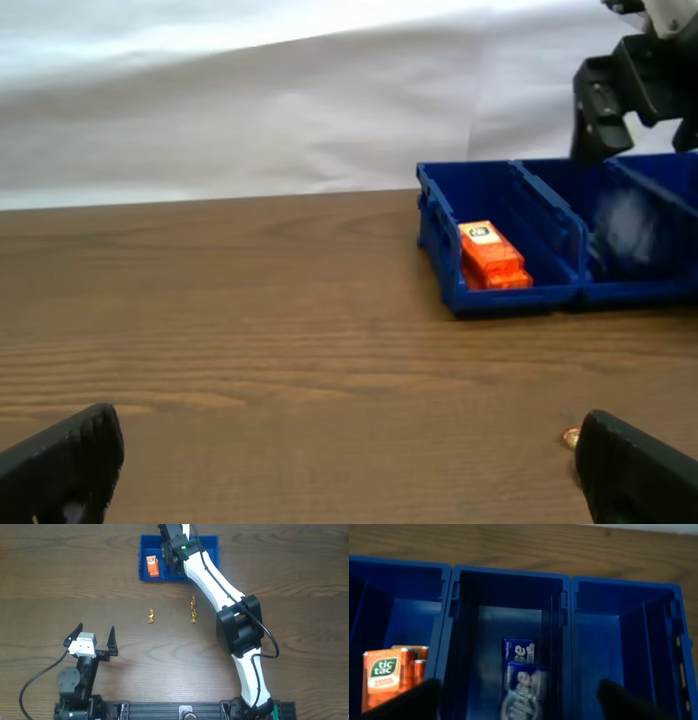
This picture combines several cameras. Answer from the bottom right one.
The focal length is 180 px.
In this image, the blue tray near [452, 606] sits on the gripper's left.
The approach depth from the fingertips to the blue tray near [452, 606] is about 0.059 m.
